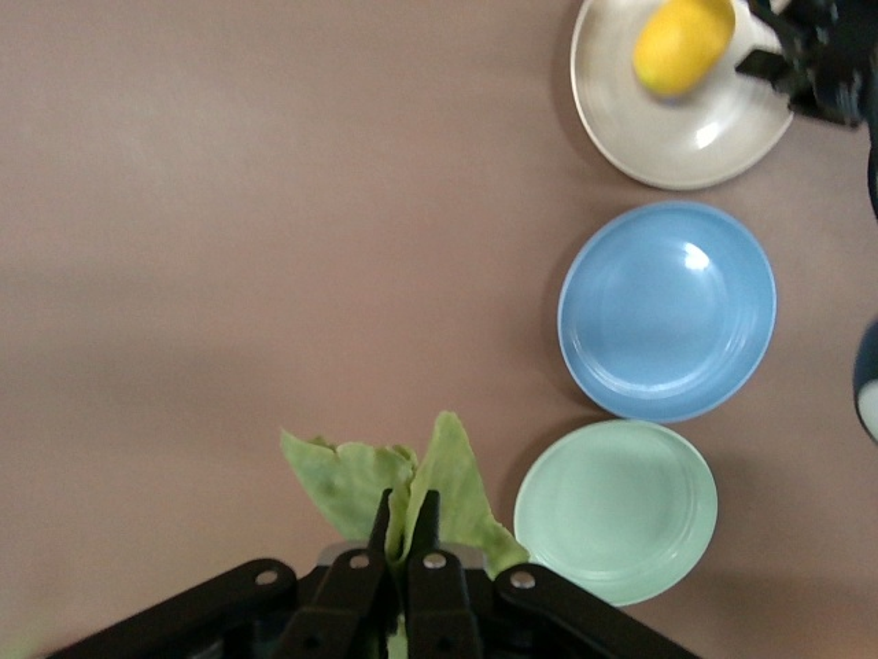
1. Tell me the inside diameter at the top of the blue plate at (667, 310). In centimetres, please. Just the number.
18.4
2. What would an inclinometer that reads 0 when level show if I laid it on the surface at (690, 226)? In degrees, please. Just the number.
21
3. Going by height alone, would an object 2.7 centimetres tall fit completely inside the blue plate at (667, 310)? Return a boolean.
False
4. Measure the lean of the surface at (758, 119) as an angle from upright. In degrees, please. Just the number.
70
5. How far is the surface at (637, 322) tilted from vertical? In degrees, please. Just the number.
89
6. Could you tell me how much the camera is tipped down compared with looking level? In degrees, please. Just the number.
79
